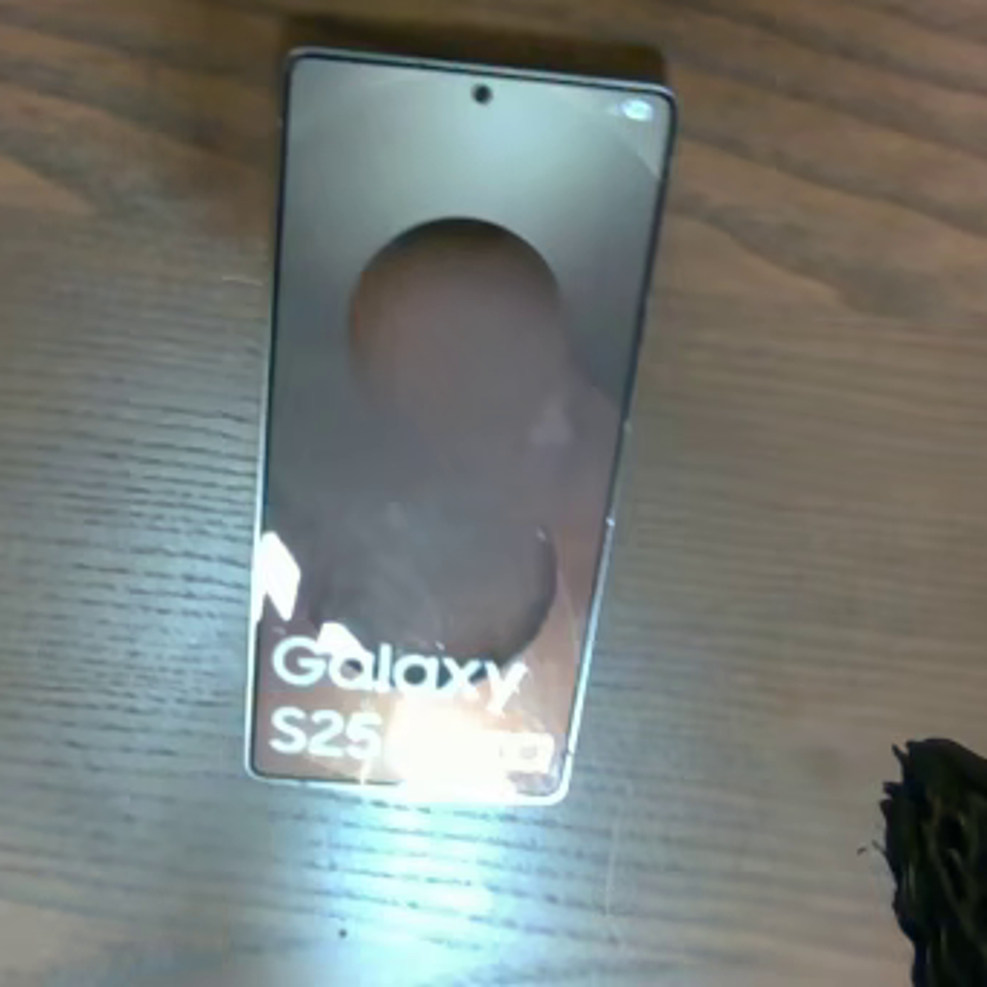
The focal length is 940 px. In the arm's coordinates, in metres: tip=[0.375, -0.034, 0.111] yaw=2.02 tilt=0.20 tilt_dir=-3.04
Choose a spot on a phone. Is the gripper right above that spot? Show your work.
Phone: pixel (460, 422)
Where the gripper would land: (375, 483)
Error right in the picture ≈ 0.019 m
Error up in the picture ≈ 0.013 m
Picture right, in the arm's axes = (cos(yaw), sin(yaw)) = (cos(2.02), sin(2.02)) = (-0.434, 0.901)
Picture up, in the arm's axes = (-sin(yaw), cos(yaw)) = (-0.901, -0.434)
Move = error right * picture right + error up * picture up = 0.019 * (-0.434, 0.901) + 0.013 * (-0.901, -0.434) = (-0.020, 0.011) m
Target = tip + move = (0.375, -0.034) + (-0.020, 0.011) = (0.355, -0.023) m
Distance to move = sqrt((-0.020)^2 + 0.011^2) = 0.023 m
Lined up (within 0.02 m)? 0.023 >= 0.02, so no
